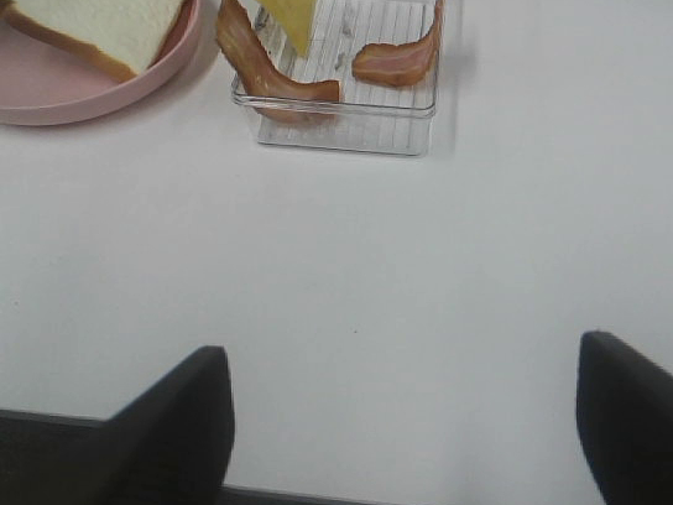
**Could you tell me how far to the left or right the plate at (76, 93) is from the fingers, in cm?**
Left 22.3 cm.

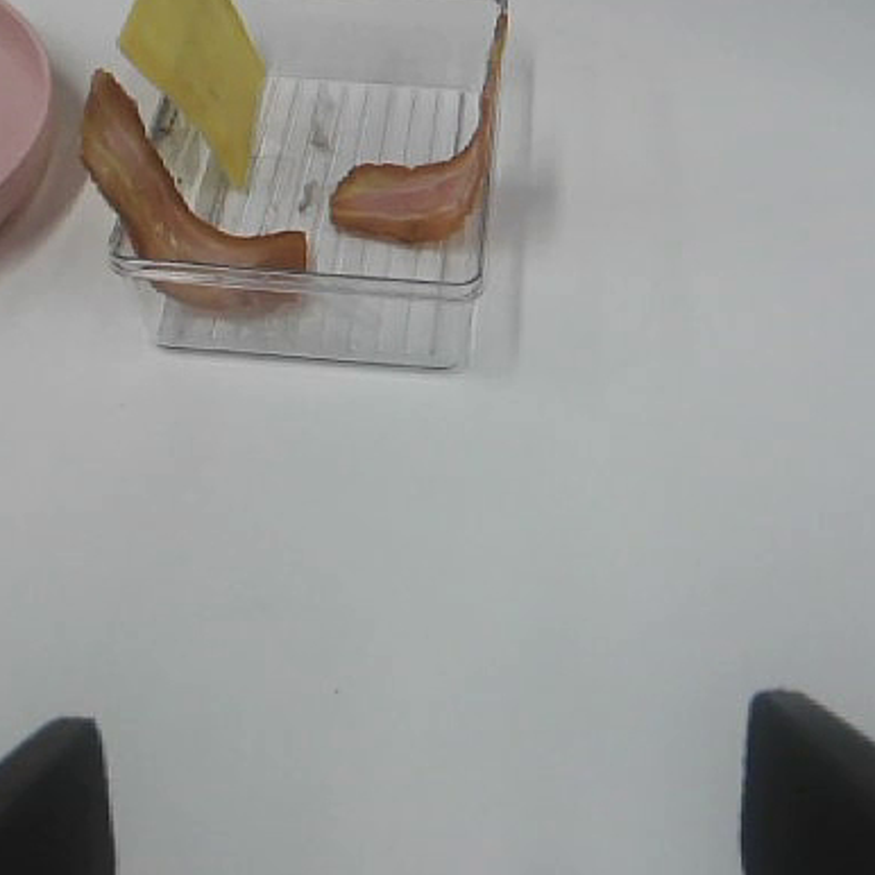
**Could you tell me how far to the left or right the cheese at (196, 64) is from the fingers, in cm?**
Left 7.7 cm.

